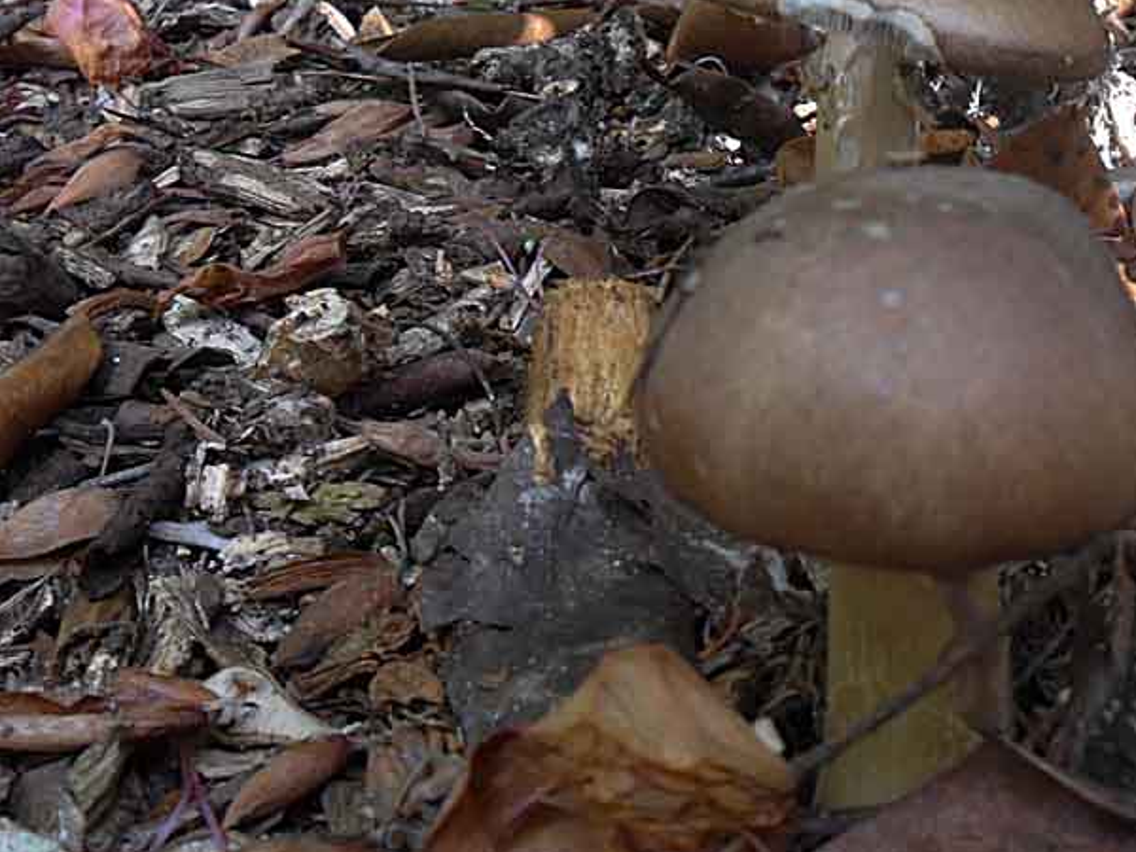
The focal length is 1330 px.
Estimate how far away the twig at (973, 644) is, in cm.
23.3
